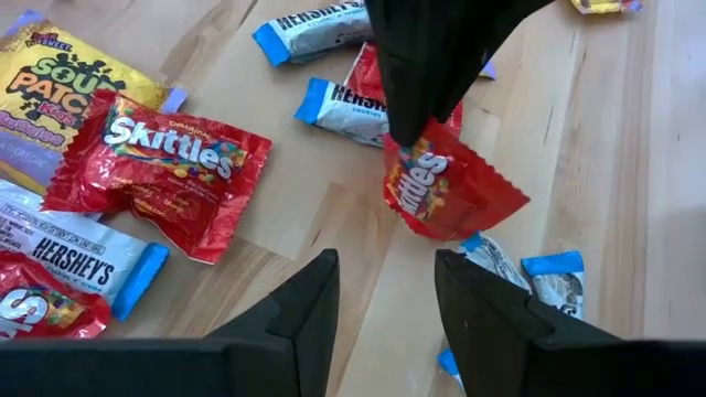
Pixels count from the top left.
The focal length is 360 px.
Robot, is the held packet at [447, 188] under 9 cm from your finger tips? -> yes
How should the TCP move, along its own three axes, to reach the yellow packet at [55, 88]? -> left by 14.6 cm; up by 4.9 cm; forward by 7.0 cm
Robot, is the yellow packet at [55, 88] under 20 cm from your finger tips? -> yes
